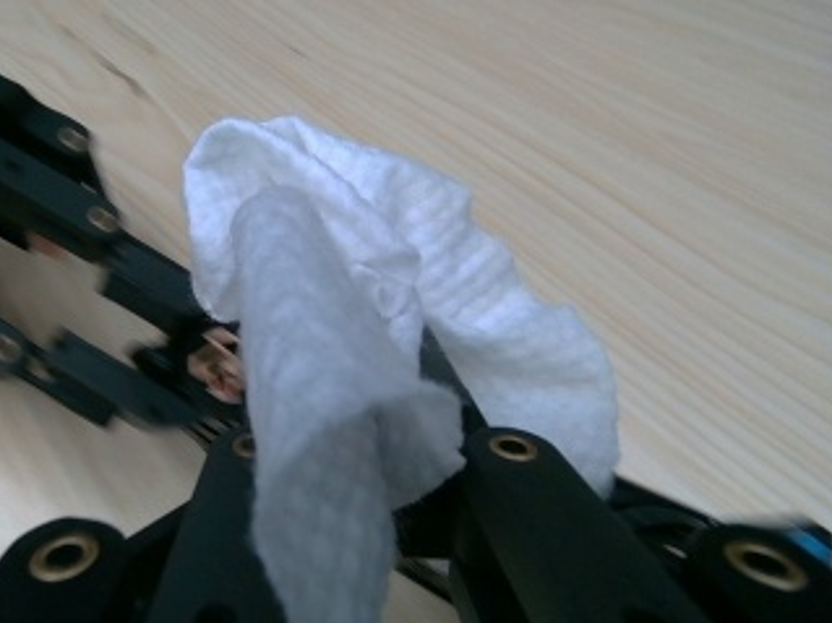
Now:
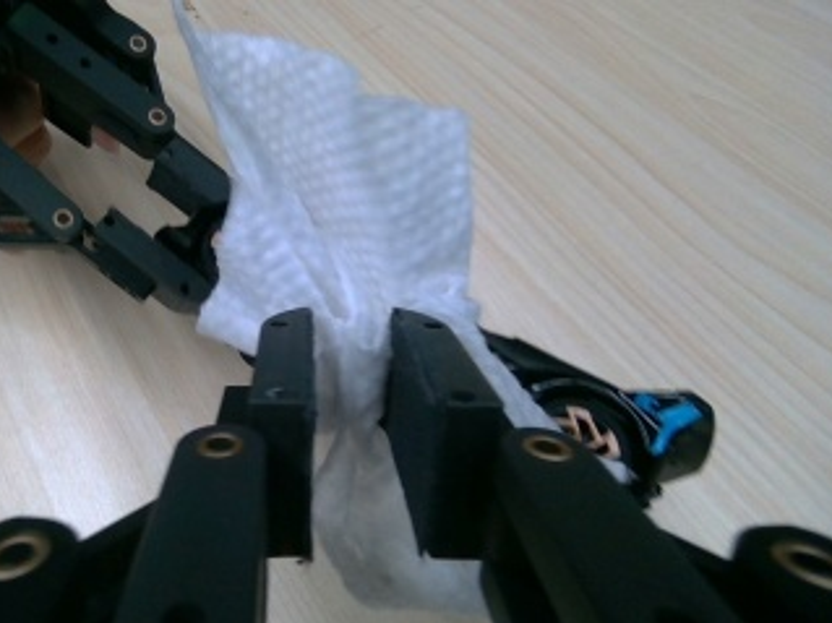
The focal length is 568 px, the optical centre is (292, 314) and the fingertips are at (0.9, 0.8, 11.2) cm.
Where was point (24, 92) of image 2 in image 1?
out of view
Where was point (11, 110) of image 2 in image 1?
out of view
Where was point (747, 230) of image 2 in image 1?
[748, 265]
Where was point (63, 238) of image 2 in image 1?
[3, 369]
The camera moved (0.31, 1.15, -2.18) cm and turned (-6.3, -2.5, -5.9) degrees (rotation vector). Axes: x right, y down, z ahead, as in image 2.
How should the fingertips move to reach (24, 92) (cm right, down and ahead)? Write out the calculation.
In image 1: out of view, so can't triangulate
Estimated depth ~ 18.0 cm
Right of the camera = (x - centre x) * depth / focal length = (24 - 292) * 18.0 / 568 = -8.5 cm
Down from the camera = (y - centre y) * depth / focal length = (92 - 314) * 18.0 / 568 = -7.0 cm
Offset = (right, down, depth) - fingertips = (-8.5, -7.0, 18.0) - (0.9, 0.8, 11.2) = (-9.4, -7.8, 6.8) cm
Between the fingers? no
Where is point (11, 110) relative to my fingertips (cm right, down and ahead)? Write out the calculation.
In image 1: out of view, so can't triangulate
Estimated depth ~ 18.0 cm
Right of the camera = (x - centre x) * depth / focal length = (11 - 292) * 18.0 / 568 = -8.9 cm
Down from the camera = (y - centre y) * depth / focal length = (110 - 314) * 18.0 / 568 = -6.5 cm
Offset = (right, down, depth) - fingertips = (-8.9, -6.5, 18.0) - (0.9, 0.8, 11.2) = (-9.8, -7.3, 6.8) cm
Between the fingers? no
